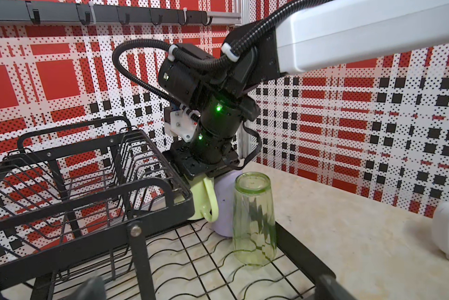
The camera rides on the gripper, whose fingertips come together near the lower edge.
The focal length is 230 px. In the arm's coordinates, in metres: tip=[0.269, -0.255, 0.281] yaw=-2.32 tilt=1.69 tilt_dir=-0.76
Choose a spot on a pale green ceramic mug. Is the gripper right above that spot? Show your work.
Pale green ceramic mug: at (204, 196)
Going straight down, the gripper lands: below the picture
Offset right in the picture ≈ -0.016 m
Offset up in the picture ≈ 0.280 m
Picture right, in the arm's axes = (cos(yaw), sin(yaw)) = (cos(-2.32), sin(-2.32)) = (-0.681, -0.732)
Picture up, in the arm's axes = (-sin(yaw), cos(yaw)) = (0.732, -0.681)
Move = offset right · picture right + offset up · picture up = -0.016 · (-0.681, -0.732) + 0.280 · (0.732, -0.681) = (0.216, -0.179) m
Target = tip + move = (0.269, -0.255) + (0.216, -0.179) = (0.485, -0.434) m
Distance to move = √(0.216² + (-0.179)²) = 0.281 m
Lined up (within 0.02 m)? 0.281 ≥ 0.02, so no
